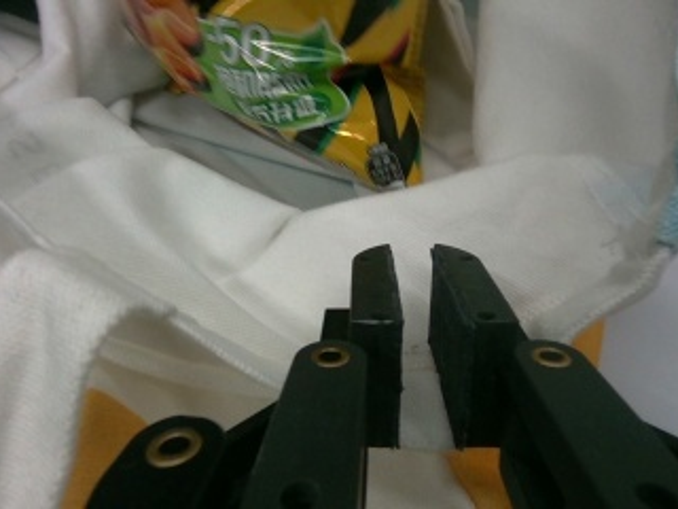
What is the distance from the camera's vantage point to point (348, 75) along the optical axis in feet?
0.467

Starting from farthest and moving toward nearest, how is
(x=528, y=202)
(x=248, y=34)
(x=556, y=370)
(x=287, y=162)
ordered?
1. (x=287, y=162)
2. (x=248, y=34)
3. (x=528, y=202)
4. (x=556, y=370)

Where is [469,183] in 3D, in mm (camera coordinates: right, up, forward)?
(33, 18, 113)

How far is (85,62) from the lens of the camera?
18.9 cm

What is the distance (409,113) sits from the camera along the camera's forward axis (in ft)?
0.499

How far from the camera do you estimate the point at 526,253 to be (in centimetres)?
10.0

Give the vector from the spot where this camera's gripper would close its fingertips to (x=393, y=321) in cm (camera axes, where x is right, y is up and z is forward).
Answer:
(-0.8, -0.4, -3.9)

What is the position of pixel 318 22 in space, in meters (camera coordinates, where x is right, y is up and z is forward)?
(-0.006, 0.067, 0.133)

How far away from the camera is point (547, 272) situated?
3.82 inches

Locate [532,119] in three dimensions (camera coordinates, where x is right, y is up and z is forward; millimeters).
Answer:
(58, 40, 133)

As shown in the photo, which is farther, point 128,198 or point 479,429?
point 128,198

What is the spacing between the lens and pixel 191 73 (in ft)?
0.535

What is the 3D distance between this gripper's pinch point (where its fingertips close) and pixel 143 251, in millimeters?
72

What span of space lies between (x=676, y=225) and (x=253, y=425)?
9.0 centimetres

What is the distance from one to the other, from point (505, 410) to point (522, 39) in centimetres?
11.2

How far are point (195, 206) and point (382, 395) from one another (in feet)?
0.285

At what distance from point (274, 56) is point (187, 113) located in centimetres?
8.1

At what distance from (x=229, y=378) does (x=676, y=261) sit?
14.3cm

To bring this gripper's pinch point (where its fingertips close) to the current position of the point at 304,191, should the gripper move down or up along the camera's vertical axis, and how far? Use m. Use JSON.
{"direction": "up", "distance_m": 0.031}

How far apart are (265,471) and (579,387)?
0.041 m

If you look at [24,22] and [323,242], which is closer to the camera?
[323,242]

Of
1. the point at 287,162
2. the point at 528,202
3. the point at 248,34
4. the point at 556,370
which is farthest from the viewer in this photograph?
the point at 287,162

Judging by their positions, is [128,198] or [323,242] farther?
[128,198]

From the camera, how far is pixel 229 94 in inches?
6.15

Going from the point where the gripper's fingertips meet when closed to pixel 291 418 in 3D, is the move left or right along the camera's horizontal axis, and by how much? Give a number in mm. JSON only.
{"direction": "left", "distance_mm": 23}

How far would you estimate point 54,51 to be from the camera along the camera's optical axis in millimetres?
180

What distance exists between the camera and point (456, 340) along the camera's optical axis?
7.7 cm
